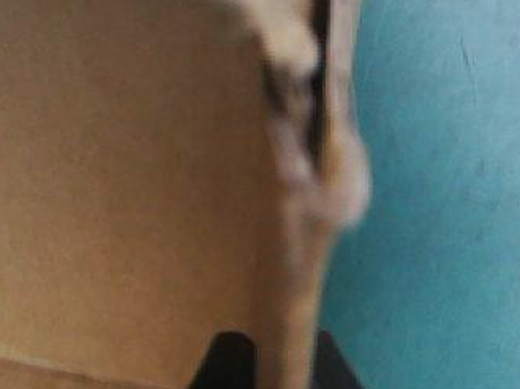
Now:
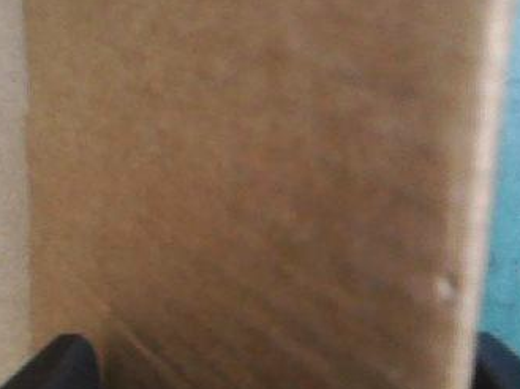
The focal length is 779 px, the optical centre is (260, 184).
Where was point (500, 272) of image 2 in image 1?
[484, 176]
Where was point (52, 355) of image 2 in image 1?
on the gripper
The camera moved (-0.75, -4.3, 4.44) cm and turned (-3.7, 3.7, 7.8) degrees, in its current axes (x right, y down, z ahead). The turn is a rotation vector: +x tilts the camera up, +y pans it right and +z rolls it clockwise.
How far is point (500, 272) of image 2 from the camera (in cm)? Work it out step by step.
Match in image 1: (484, 176)
Lens distortion: small
With the camera's turn undone = (484, 176) rotated by (3.7, -3.7, -7.8) degrees = (425, 100)
Parallax in y = 100 - 272 = -172 px
Pixels from centre = 100 - 184 = -84 px
Depth = (focal length · move down - pixels from centre · move ahead) / parallax = (779 · (-4.3) - (-84) · 4.44) / (-172) = (-3349.7 - (-372.96)) / (-172) = -2976.74 / (-172) = 17.3 cm
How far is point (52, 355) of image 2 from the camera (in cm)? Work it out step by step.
Match in image 1: it moves with the camera, so can't triangulate
Depth ≈ 11.0 cm
